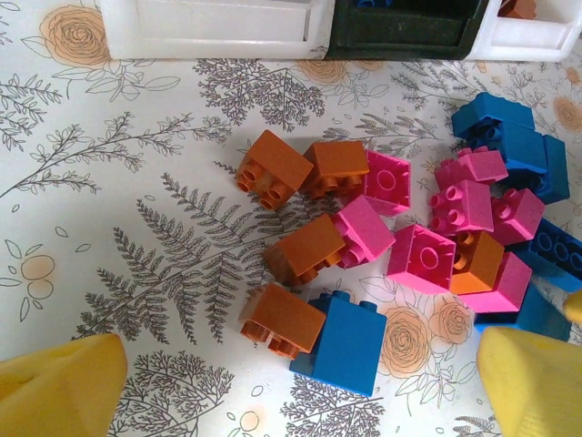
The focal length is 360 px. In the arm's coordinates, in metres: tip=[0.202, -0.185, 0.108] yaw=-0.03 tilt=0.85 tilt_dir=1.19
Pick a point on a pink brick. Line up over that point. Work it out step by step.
Pink brick: at (421, 259)
Going straight down, the gripper lands at: (232, 346)
Offset right in the image ~ 0.104 m
Offset up in the image ~ 0.046 m
Image right, in the arm's axes = (cos(yaw), sin(yaw)) = (cos(-0.03), sin(-0.03)) = (1.000, -0.030)
Image up, in the arm's axes = (-sin(yaw), cos(yaw)) = (0.030, 1.000)
Move = offset right * image right + offset up * image up = 0.104 * (1.000, -0.030) + 0.046 * (0.030, 1.000) = (0.105, 0.043) m
Goal = tip + move = (0.202, -0.185) + (0.105, 0.043) = (0.307, -0.142) m
Length of the move = sqrt(0.105**2 + 0.043**2) = 0.113 m
Lined up to begin with (within 0.02 m)? 0.113 >= 0.02, so no
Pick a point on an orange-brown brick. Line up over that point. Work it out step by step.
Orange-brown brick: at (274, 170)
Going straight down, the gripper lands at: (232, 346)
Offset right in the image ~ 0.012 m
Offset up in the image ~ 0.083 m
Image right, in the arm's axes = (cos(yaw), sin(yaw)) = (cos(-0.03), sin(-0.03)) = (1.000, -0.030)
Image up, in the arm's axes = (-sin(yaw), cos(yaw)) = (0.030, 1.000)
Move = offset right * image right + offset up * image up = 0.012 * (1.000, -0.030) + 0.083 * (0.030, 1.000) = (0.014, 0.083) m
Goal = tip + move = (0.202, -0.185) + (0.014, 0.083) = (0.216, -0.102) m
Length of the move = sqrt(0.014**2 + 0.083**2) = 0.084 m
Lined up to begin with (within 0.02 m)? 0.084 >= 0.02, so no
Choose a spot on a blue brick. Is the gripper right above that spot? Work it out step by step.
Blue brick: at (342, 360)
Going straight down, the gripper lands at: (232, 346)
Offset right in the image ~ 0.045 m
Offset up in the image ~ -0.007 m
Image right, in the arm's axes = (cos(yaw), sin(yaw)) = (cos(-0.03), sin(-0.03)) = (1.000, -0.030)
Image up, in the arm's axes = (-sin(yaw), cos(yaw)) = (0.030, 1.000)
Move = offset right * image right + offset up * image up = 0.045 * (1.000, -0.030) + (-0.007) * (0.030, 1.000) = (0.045, -0.008) m
Goal = tip + move = (0.202, -0.185) + (0.045, -0.008) = (0.247, -0.193) m
Length of the move = sqrt(0.045**2 + (-0.008)**2) = 0.046 m
Lined up (within 0.02 m)? 0.046 >= 0.02, so no
